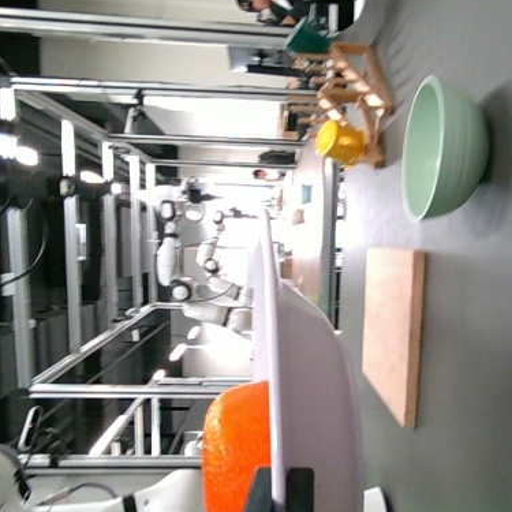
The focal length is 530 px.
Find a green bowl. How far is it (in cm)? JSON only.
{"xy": [445, 153], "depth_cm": 45.0}
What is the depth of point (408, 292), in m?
0.702
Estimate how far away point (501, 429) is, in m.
0.451
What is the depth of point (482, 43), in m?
0.507
